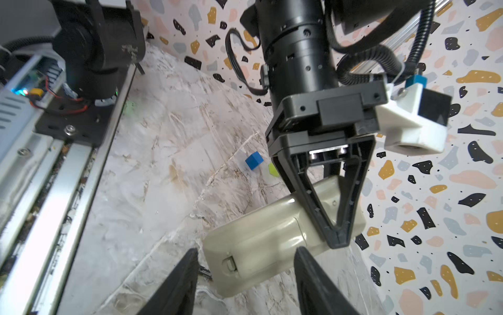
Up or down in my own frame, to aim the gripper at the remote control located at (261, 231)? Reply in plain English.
In the gripper's frame, the vertical direction toward the remote control located at (261, 231) is down.
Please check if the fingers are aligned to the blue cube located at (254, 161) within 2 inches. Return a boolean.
False
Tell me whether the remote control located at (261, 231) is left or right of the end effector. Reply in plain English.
Right, that's it.
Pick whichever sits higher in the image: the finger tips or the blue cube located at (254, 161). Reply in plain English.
In the image, the blue cube located at (254, 161) appears higher than the finger tips.
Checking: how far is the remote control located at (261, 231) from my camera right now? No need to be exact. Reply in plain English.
The camera is 5 inches from the remote control located at (261, 231).
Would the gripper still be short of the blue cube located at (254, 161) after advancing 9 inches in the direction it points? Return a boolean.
True
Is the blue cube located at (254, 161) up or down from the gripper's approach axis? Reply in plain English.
In the gripper's own frame, pointing straight at the blue cube located at (254, 161) requires the gripper to move down.
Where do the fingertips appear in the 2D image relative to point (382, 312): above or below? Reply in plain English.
In the 2D image, the fingertips are above point (382, 312).
